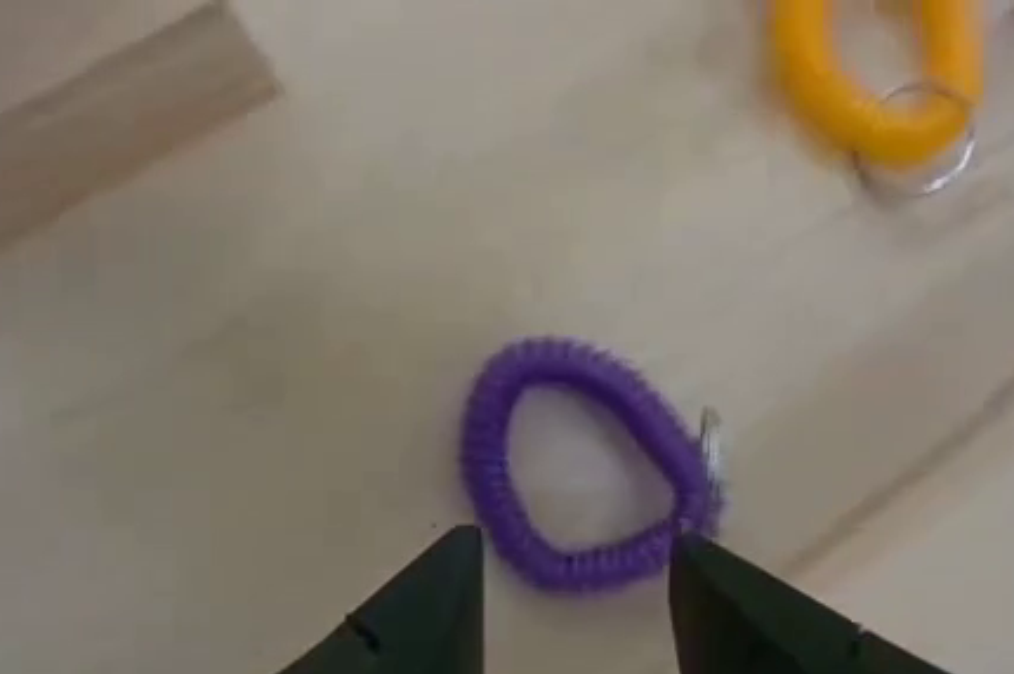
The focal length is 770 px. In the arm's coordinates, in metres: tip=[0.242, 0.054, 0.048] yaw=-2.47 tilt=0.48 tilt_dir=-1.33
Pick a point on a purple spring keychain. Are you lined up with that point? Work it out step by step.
Purple spring keychain: pixel (581, 491)
Spot straight below the gripper: (522, 543)
Error right in the picture: about 0.014 m
Error up in the picture: about 0.011 m
Picture right, in the arm's axes = (cos(yaw), sin(yaw)) = (cos(-2.47), sin(-2.47)) = (-0.783, -0.622)
Picture up, in the arm's axes = (-sin(yaw), cos(yaw)) = (0.622, -0.783)
Move = error right * picture right + error up * picture up = 0.014 * (-0.783, -0.622) + 0.011 * (0.622, -0.783) = (-0.004, -0.017) m
Goal = tip + move = (0.242, 0.054) + (-0.004, -0.017) = (0.238, 0.037) m
Distance to move = sqrt((-0.004)^2 + (-0.017)^2) = 0.017 m
Lined up (within 0.02 m)? 0.017 < 0.02, so yes
